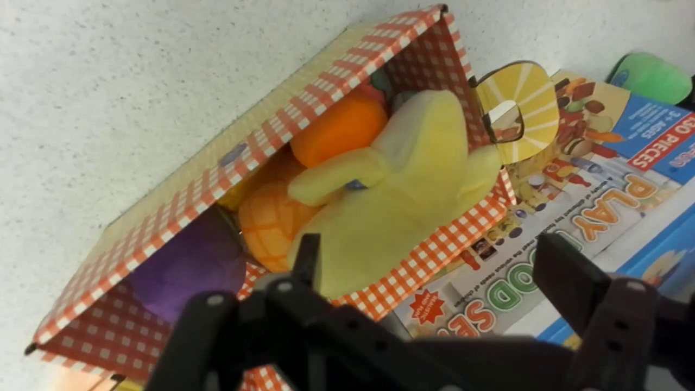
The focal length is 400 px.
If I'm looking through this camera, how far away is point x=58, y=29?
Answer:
0.213 m
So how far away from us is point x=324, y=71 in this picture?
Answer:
0.227 m
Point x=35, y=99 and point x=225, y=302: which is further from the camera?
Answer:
point x=35, y=99
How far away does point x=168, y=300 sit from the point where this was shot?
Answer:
0.239 m
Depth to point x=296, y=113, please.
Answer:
0.200 m
